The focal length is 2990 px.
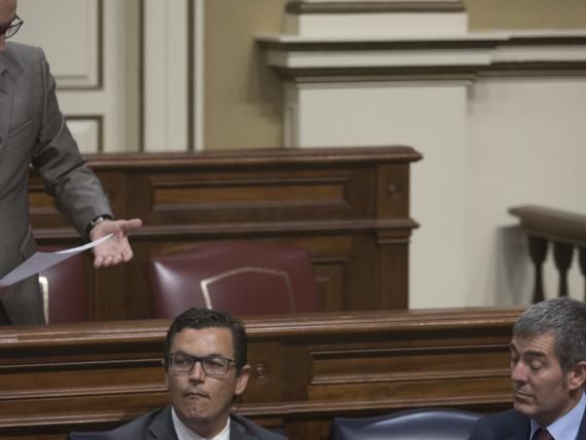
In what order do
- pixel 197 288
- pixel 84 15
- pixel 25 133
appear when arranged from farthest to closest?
1. pixel 84 15
2. pixel 197 288
3. pixel 25 133

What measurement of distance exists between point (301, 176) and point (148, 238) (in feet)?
1.89

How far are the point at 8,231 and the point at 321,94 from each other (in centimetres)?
494

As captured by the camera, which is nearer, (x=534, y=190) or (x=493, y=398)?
(x=493, y=398)

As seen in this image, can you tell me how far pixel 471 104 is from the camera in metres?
11.9

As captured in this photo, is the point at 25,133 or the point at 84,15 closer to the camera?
the point at 25,133

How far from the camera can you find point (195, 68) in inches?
449

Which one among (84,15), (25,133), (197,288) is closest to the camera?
(25,133)

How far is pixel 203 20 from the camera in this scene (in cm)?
1144

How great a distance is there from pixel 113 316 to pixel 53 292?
38.3 inches

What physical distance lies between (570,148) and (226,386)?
6297mm

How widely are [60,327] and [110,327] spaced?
0.11m

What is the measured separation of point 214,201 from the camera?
9389 mm

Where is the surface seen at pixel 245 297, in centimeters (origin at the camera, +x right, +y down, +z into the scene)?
(-14, 22, 849)

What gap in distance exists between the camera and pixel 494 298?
12.1 meters

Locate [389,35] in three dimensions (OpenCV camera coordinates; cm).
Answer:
(37, -70, 1142)

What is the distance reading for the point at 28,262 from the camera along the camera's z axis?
6.07m

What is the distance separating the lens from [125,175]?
360 inches

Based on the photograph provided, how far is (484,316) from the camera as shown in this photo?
6842mm

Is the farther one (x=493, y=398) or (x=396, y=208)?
(x=396, y=208)

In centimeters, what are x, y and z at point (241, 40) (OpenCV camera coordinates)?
(-20, -69, 1158)

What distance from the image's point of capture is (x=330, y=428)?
6631 mm

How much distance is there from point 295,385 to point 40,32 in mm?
4724
